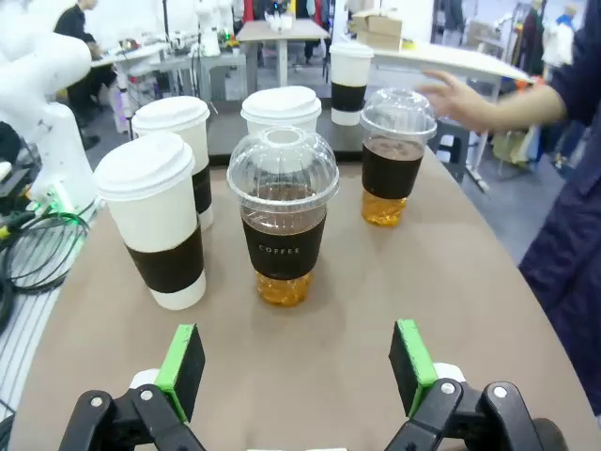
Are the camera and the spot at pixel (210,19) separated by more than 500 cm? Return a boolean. False
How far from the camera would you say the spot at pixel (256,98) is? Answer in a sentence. The spot at pixel (256,98) is at a depth of 36 cm.
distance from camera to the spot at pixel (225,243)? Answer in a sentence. From where the picture was taken, the spot at pixel (225,243) is about 42 cm away.
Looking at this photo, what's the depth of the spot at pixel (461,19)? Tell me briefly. The depth of the spot at pixel (461,19) is 451 cm.
